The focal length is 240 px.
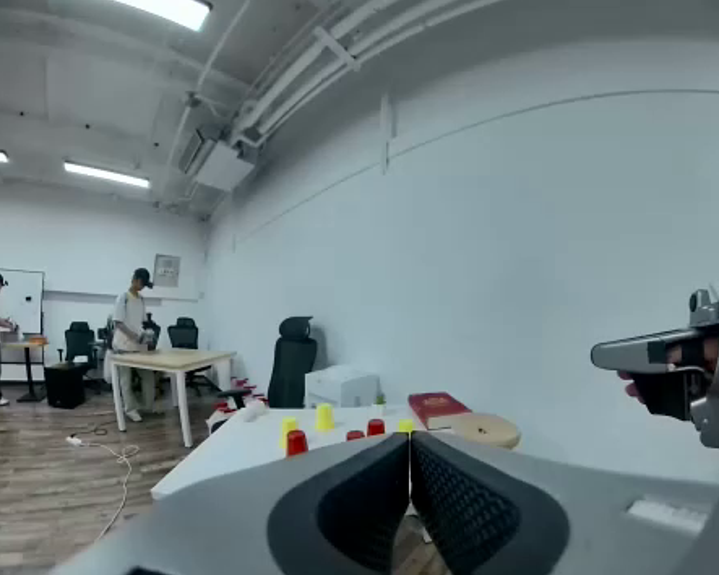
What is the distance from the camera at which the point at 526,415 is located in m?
0.790

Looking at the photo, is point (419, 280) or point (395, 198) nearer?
point (419, 280)

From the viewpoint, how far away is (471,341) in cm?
101.3

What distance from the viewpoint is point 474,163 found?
1105 millimetres

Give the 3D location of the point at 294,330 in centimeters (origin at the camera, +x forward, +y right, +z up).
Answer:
(169.2, -45.0, -29.0)

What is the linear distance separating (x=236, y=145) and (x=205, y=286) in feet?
9.098

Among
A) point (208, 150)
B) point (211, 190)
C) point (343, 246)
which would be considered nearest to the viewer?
point (343, 246)

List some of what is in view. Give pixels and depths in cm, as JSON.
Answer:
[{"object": "cups", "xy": [294, 442], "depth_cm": 57.2}]

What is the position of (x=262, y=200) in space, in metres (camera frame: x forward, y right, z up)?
(2.860, -1.162, 1.020)

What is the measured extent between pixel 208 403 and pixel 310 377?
2.628 m

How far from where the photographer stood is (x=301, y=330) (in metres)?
1.632

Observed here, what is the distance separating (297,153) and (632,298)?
2.852 meters

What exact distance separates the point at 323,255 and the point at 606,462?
2.018 meters

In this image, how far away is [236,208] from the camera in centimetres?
351.6

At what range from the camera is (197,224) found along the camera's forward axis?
4.531 m

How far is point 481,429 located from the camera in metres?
0.535

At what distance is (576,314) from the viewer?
716mm

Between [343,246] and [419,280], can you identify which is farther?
[343,246]
